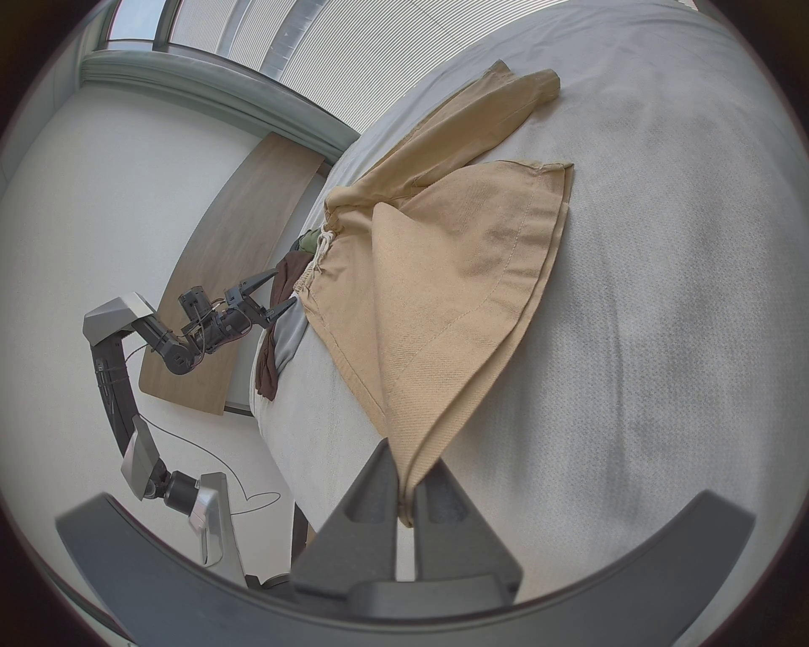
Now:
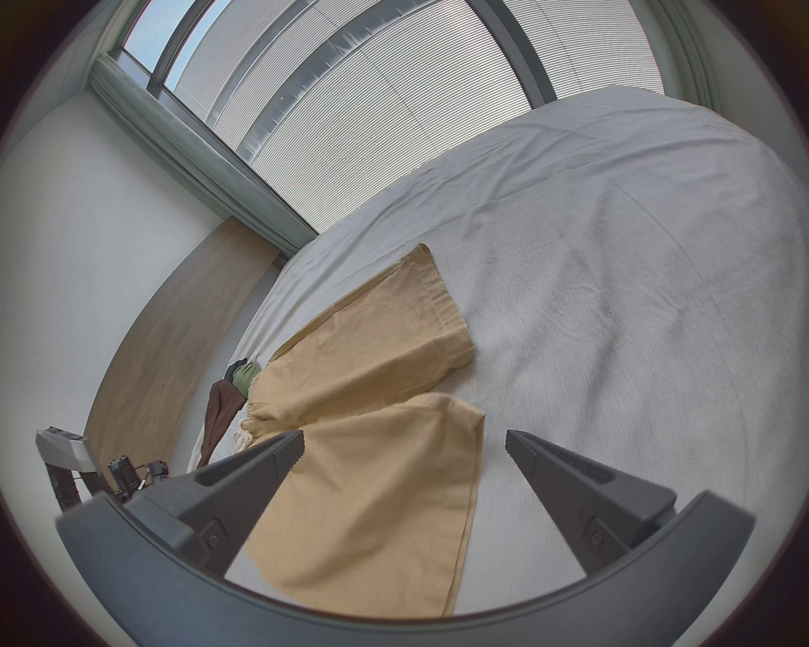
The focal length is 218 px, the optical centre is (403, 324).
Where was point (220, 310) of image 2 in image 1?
[273, 215]
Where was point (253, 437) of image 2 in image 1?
[327, 271]
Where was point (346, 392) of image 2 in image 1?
[448, 137]
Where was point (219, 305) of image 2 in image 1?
[272, 211]
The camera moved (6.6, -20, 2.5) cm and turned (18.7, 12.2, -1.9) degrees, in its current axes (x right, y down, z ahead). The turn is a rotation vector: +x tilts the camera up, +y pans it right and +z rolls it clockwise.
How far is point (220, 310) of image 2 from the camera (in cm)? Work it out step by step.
Same point in image 1: (273, 215)
Lens distortion: too large to triangulate
Estimated depth ≈ 88.8 cm
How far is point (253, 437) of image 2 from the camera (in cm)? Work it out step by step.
Same point in image 1: (327, 271)
Lens distortion: too large to triangulate
Estimated depth ≈ 34.1 cm
